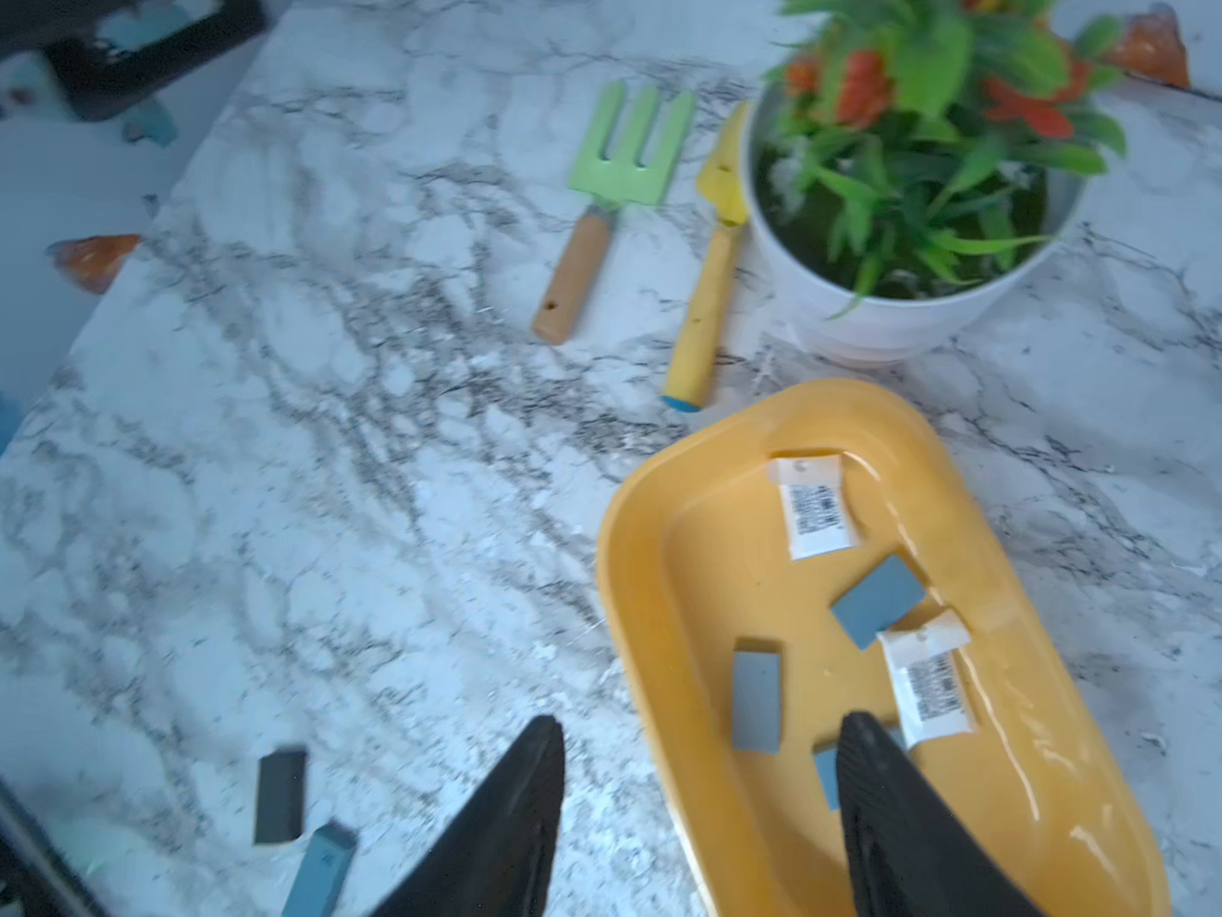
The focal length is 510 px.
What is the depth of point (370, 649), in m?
0.322
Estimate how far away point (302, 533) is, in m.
0.347
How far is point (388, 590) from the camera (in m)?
0.328
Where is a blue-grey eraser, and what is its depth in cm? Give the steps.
Location: (884, 597)
Edges: (844, 630), (913, 572)
Apparent size = √((913 − 844)² + (630 − 572)²) = 90 px
True size ≈ 4.5 cm
Depth = focal length × true size / apparent size = 510 × 4.5 / 90 = 25.5 cm
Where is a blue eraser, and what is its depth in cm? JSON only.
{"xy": [334, 842], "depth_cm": 29.5}
